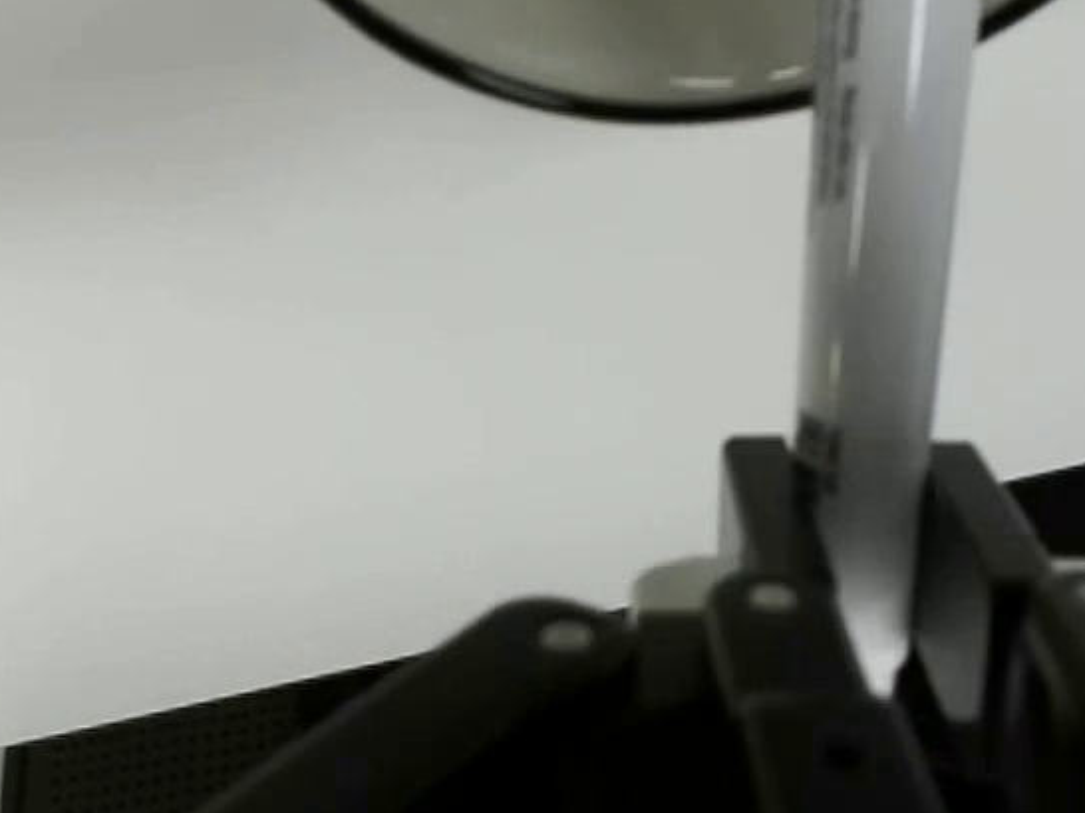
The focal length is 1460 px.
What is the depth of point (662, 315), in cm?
34.8
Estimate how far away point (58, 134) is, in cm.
27.2
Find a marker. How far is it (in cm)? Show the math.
Position in the image: (877, 332)
Edges: (814, 157), (959, 169)
Apparent size = √((959 - 814)² + (169 - 157)²) = 145 px
Real size ≈ 1.4 cm
Depth = focal length × real size / apparent size = 1460 × 1.4 / 145 = 14.1 cm
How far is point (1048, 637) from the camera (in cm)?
12.2
